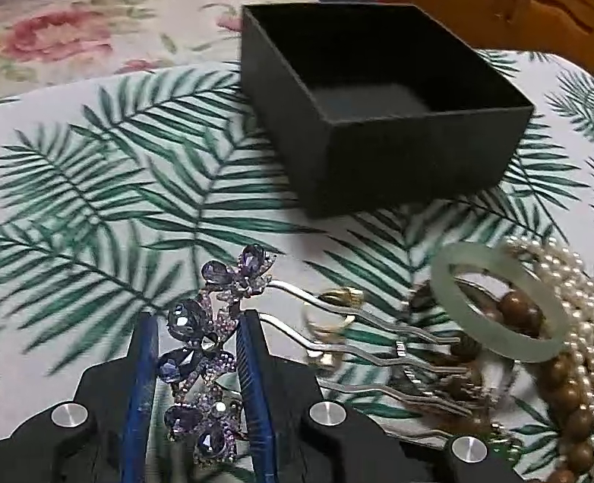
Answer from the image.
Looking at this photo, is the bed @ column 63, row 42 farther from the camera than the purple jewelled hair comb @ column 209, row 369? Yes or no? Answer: yes
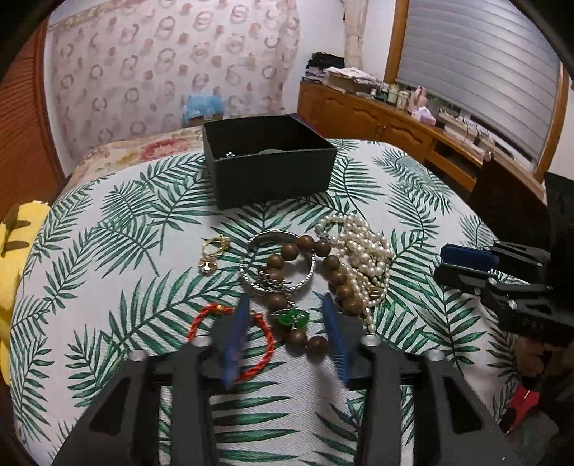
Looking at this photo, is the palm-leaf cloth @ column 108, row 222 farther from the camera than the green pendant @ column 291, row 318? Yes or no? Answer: yes
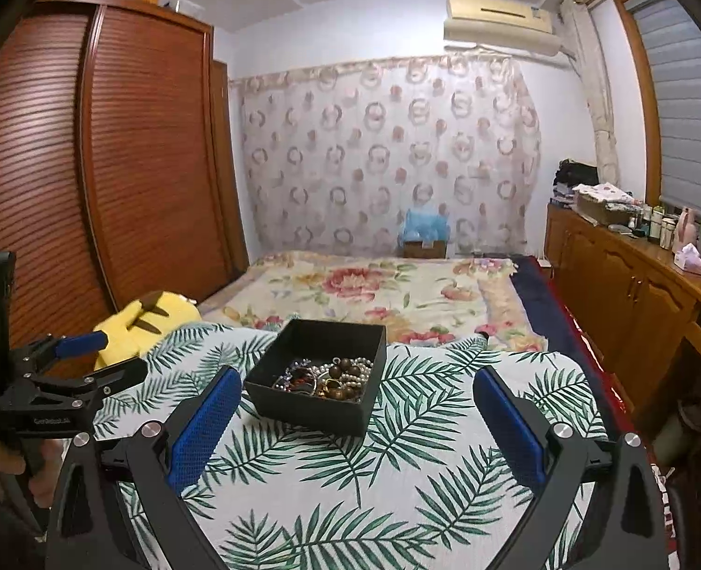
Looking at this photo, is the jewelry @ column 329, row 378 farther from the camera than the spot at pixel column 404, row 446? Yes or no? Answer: yes
